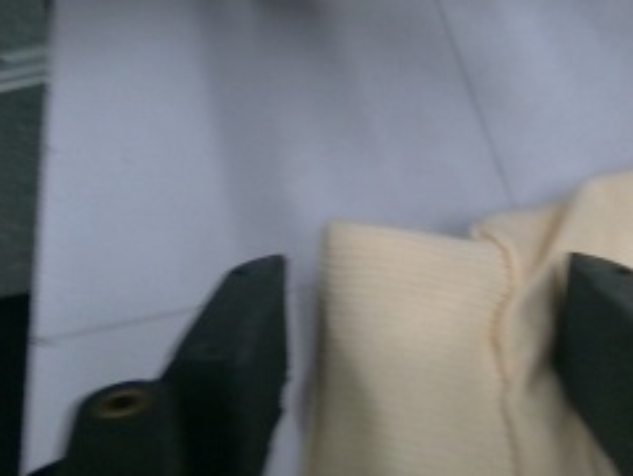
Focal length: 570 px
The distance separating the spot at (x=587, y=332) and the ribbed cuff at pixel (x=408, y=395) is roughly 3 cm.
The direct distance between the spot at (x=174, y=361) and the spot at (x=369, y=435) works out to 3 cm.
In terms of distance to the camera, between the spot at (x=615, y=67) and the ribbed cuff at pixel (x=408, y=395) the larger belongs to the spot at (x=615, y=67).
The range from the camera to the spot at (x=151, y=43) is 16 cm.
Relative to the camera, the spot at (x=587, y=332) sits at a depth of 8 cm.
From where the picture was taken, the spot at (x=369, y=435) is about 9 cm away.
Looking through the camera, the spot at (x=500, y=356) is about 9 cm away.
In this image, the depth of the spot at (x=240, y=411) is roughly 7 cm.
